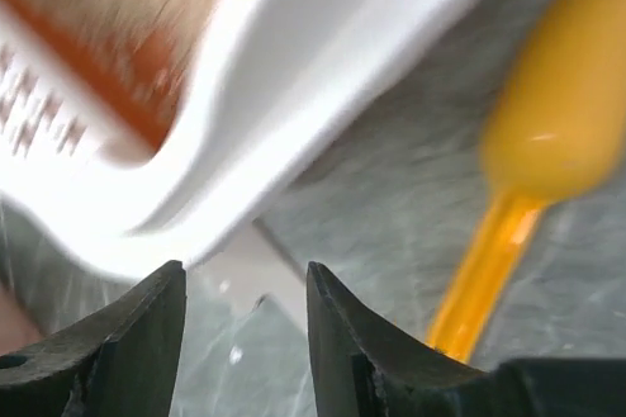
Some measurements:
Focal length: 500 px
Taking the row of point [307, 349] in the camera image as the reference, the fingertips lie above it.
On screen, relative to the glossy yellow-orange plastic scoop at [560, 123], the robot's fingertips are lower.
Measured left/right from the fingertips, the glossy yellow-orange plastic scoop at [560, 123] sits 0.136m right.
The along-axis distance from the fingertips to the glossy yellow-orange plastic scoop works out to 0.087m.
